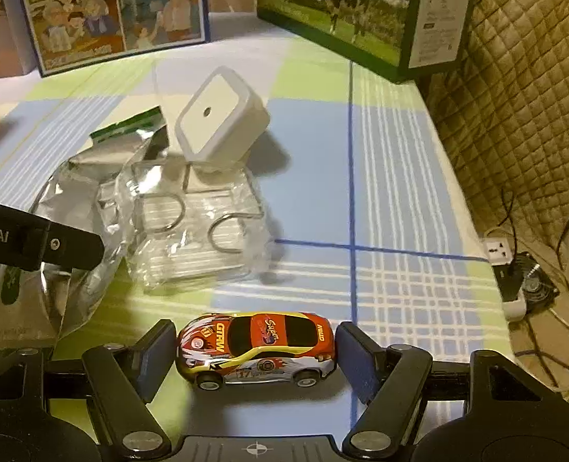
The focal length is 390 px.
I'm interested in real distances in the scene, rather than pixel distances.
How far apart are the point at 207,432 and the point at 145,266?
0.308 ft

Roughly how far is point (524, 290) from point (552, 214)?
8.21 inches

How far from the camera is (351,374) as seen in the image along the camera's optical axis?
0.374 feet

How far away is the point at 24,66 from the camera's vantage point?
0.397 meters

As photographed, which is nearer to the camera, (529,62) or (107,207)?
(107,207)

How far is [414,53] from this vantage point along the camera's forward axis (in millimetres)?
359

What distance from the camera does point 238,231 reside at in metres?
0.209

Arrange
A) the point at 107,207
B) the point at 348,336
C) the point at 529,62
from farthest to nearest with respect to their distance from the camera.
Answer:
1. the point at 529,62
2. the point at 107,207
3. the point at 348,336

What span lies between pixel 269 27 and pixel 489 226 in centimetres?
52.2

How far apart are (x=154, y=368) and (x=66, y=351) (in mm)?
103

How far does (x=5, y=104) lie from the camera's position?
35.4 centimetres

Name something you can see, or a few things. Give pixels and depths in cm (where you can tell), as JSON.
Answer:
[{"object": "clear plastic packet", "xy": [200, 235]}, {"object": "pouch", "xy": [37, 302], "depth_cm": 15.0}, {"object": "white square night light", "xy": [218, 121], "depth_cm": 24.2}]

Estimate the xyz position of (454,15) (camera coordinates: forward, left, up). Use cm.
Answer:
(35.1, -19.1, 23.6)

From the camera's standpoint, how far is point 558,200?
619 millimetres

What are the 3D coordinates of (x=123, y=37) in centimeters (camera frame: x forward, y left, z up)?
(39.9, 19.1, 23.6)

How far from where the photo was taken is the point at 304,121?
31.9cm

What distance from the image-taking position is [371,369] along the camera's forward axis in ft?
0.324

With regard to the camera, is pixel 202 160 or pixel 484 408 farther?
pixel 202 160
